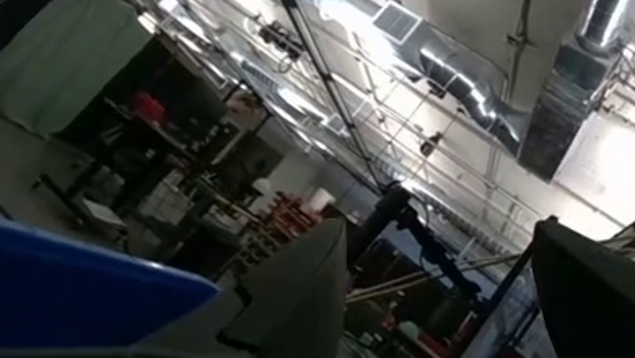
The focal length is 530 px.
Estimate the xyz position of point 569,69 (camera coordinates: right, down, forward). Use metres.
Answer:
(1.383, -0.604, 2.714)

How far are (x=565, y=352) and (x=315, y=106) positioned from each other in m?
5.93

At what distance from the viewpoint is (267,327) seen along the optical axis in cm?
6.5

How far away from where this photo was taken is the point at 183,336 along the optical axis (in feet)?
0.21

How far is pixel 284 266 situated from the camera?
0.08m

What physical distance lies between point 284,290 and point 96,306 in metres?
0.50

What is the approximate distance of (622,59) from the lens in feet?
8.68

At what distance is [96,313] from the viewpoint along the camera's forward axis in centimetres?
52.7

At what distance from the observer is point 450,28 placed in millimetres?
3872

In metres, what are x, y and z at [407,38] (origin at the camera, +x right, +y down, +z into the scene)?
(0.656, -1.021, 3.723)

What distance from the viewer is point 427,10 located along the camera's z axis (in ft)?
12.79

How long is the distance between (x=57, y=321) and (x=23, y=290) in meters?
0.06

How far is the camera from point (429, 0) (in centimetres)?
378.1

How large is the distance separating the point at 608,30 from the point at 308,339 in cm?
272.7

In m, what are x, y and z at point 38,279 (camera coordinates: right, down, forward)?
(-0.215, 0.077, 0.449)

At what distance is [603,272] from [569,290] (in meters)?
0.01

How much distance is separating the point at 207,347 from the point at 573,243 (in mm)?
61

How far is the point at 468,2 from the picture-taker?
343.8 centimetres
